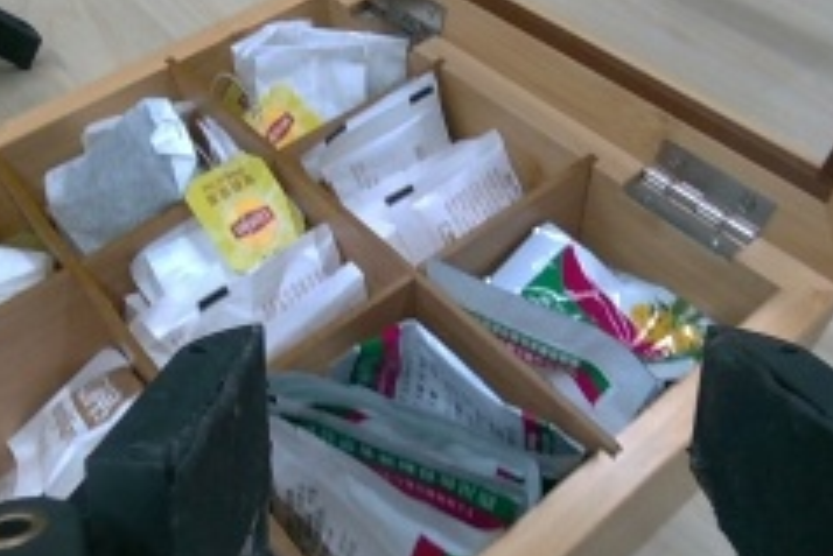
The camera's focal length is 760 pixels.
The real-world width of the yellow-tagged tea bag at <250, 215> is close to 2.5 centimeters.
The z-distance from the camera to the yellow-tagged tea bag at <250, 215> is 23.3 centimeters.
